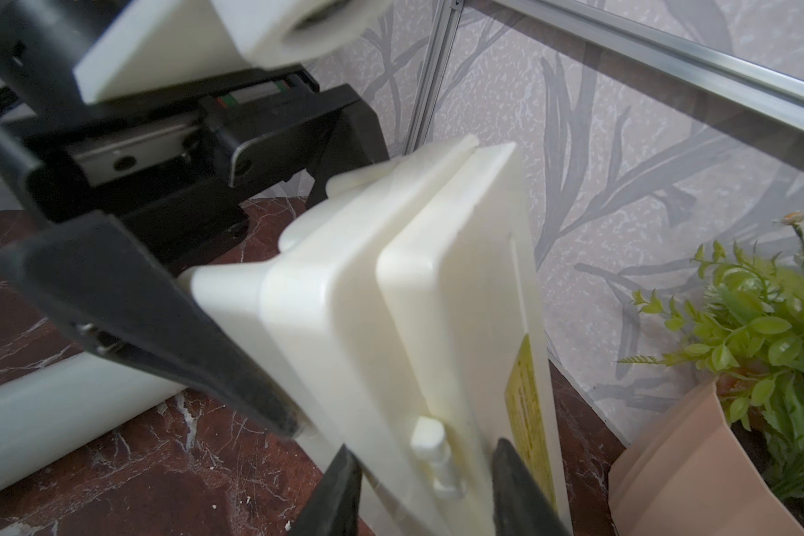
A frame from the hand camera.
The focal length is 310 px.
### What's the remaining forward stroke to the plant pot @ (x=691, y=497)?
101 millimetres

### sideways and vertical correction to aim the gripper at the plant pot?
right 234 millimetres and down 194 millimetres

